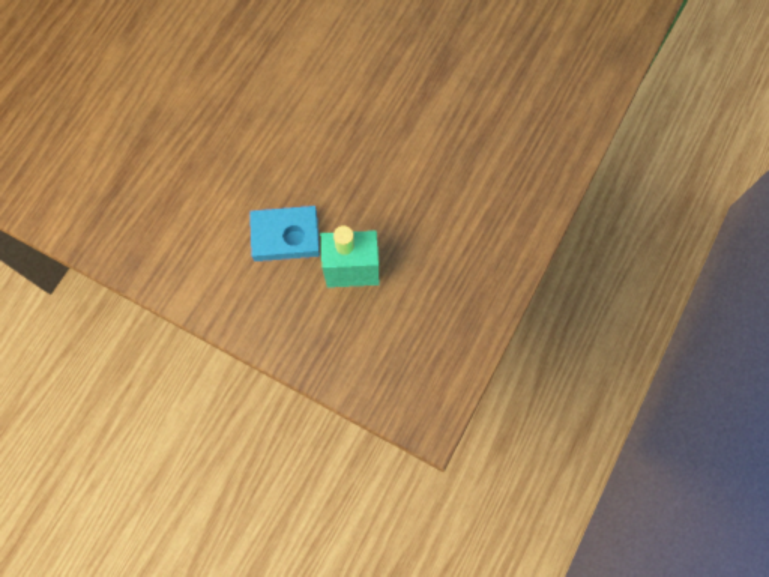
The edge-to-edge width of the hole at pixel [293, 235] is 2.7 cm.
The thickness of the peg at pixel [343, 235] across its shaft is 2.1 cm.
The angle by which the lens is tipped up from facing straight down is 17°.
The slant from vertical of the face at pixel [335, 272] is 2°.
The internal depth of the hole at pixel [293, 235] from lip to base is 1.9 cm.
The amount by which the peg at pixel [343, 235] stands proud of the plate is 3.5 cm.
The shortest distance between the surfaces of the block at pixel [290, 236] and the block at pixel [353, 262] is 0.8 cm.
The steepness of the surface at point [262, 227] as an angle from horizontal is 0°.
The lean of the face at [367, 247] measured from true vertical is 90°.
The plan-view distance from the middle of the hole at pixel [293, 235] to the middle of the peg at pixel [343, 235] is 7.4 cm.
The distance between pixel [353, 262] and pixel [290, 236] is 12.6 cm.
